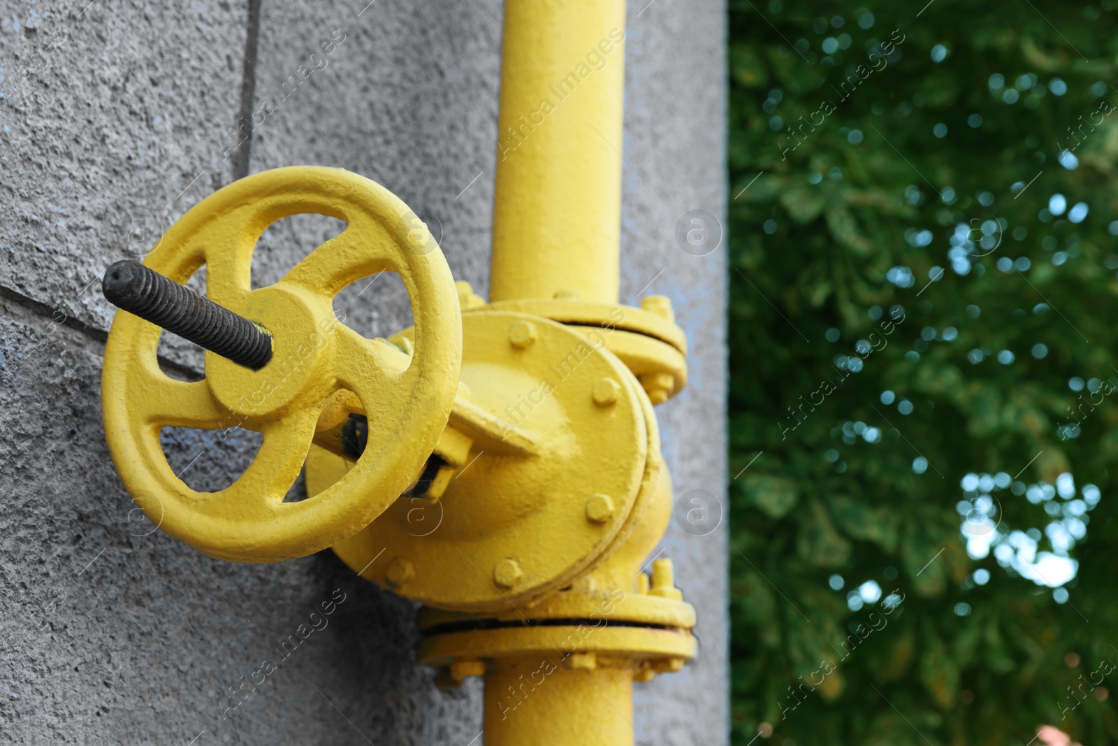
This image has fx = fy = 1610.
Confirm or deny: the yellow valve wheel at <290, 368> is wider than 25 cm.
No
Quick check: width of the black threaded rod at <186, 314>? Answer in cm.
2.0 cm
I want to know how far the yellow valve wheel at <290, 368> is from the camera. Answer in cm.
I'd estimate 77.2 cm.
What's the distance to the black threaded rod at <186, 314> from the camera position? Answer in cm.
The black threaded rod at <186, 314> sits about 73.1 cm away.
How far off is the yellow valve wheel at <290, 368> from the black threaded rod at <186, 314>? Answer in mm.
Roughly 62 mm.
